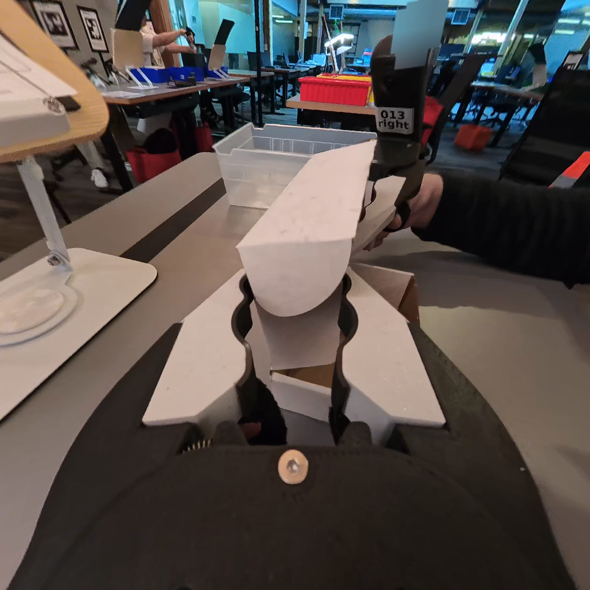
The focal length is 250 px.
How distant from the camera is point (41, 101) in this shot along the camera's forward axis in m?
0.198

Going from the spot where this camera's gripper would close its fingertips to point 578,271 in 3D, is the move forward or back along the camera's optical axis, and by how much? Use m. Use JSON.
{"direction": "forward", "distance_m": 0.174}

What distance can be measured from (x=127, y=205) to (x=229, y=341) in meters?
0.513

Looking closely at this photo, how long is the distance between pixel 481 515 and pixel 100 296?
360 mm

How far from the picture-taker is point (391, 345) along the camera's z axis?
0.270 ft

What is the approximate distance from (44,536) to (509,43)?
7.745 metres

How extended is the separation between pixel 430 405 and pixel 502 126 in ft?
19.174

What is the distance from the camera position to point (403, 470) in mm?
49

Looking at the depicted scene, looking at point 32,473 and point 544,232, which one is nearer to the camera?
point 32,473

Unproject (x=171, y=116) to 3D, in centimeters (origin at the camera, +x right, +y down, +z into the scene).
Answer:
(-125.9, -181.5, 251.4)

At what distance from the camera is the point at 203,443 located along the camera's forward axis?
6.6 cm

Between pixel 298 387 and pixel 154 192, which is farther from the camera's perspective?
pixel 154 192

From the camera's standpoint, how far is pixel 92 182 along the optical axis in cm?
241.6

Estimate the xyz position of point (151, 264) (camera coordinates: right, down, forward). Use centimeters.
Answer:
(-20.0, -4.2, 34.4)

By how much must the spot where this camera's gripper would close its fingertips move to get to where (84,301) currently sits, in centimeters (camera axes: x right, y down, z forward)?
(-24.0, 2.3, 13.1)

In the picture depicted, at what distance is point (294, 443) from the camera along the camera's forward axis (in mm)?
192

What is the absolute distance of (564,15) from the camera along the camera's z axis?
417.5cm

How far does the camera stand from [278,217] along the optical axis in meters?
0.122

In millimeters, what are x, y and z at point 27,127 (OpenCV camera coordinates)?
(-208, -130, 192)

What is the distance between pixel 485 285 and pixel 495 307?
41 mm

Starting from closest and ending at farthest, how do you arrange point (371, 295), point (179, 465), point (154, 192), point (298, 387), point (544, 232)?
point (179, 465), point (371, 295), point (298, 387), point (544, 232), point (154, 192)

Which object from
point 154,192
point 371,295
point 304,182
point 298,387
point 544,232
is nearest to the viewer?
point 371,295

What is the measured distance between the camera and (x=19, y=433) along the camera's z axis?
7.46 inches

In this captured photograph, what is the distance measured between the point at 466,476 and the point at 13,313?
391 mm

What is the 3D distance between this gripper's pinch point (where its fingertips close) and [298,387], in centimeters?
8.7

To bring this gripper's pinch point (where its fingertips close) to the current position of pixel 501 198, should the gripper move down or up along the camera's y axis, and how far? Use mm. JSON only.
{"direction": "up", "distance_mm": 107}

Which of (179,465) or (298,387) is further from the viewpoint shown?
(298,387)
